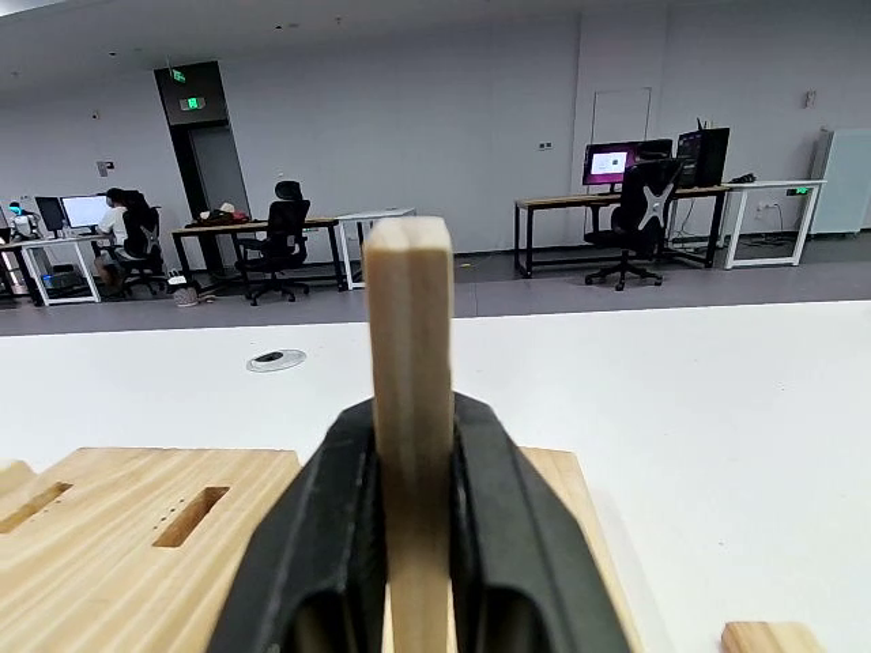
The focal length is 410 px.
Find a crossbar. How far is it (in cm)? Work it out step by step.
Pixel: (410, 342)
Edge pixels: (376, 437), (452, 433)
Size in pixels = √((452 − 376)² + (437 − 433)²) = 76 px
Real size ≈ 1.3 cm
Depth = focal length × real size ÷ size in pixels = 410 × 1.3 ÷ 76 = 7.0 cm
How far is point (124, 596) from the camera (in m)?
0.120
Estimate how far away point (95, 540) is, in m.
0.140
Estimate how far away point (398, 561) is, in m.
0.078
